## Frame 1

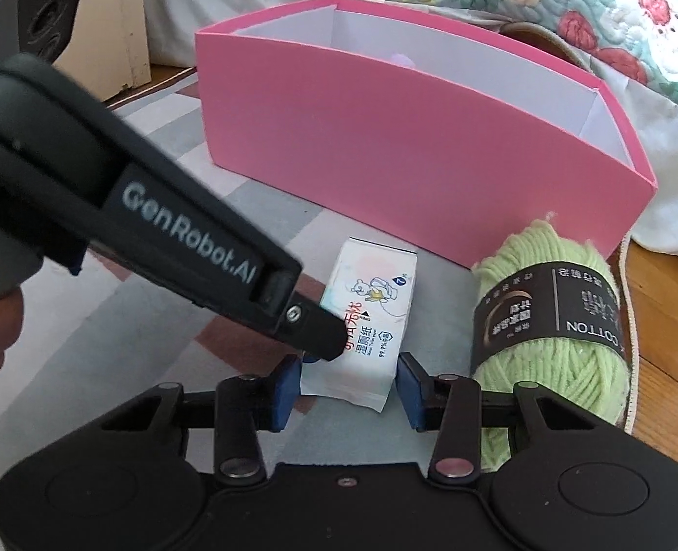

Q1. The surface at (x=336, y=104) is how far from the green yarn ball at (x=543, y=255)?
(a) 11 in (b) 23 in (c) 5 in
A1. (c)

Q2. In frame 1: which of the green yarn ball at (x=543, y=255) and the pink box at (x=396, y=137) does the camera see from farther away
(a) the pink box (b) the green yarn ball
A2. (a)

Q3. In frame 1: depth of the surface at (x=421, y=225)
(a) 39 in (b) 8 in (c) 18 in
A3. (b)

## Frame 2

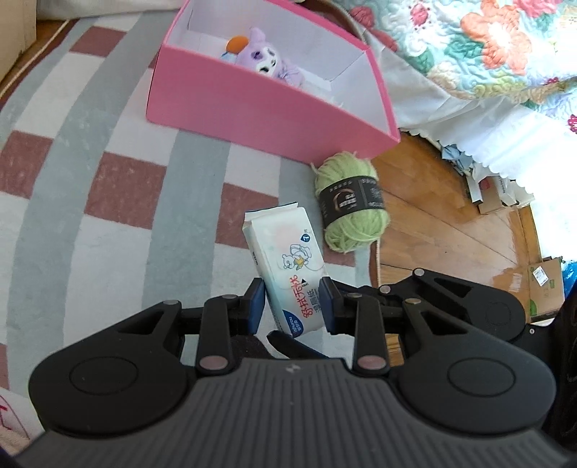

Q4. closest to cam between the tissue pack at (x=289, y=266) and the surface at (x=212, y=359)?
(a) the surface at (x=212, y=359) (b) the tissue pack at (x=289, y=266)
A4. (a)

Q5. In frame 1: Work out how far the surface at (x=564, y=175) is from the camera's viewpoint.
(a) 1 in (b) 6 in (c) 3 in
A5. (b)

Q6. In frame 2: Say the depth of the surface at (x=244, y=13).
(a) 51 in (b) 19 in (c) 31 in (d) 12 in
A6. (d)

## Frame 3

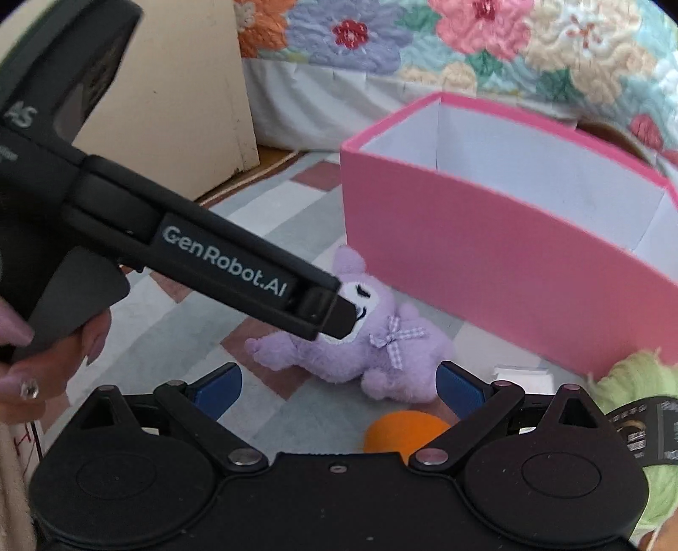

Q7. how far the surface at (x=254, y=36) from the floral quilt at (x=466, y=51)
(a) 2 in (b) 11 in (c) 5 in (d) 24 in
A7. (b)

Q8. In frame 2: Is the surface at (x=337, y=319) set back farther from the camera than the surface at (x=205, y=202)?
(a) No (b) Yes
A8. (a)

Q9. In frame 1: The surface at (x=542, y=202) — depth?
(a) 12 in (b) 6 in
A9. (b)

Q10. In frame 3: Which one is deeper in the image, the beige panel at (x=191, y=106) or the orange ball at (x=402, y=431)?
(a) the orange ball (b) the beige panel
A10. (b)

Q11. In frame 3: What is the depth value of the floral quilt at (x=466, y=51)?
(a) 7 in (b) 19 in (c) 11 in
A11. (c)

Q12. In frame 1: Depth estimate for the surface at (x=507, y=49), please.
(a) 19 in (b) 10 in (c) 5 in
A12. (b)

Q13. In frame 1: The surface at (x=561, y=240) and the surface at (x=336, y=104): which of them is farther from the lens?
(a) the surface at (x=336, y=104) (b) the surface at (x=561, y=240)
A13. (a)

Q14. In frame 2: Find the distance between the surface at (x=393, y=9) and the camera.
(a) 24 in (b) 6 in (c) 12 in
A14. (c)

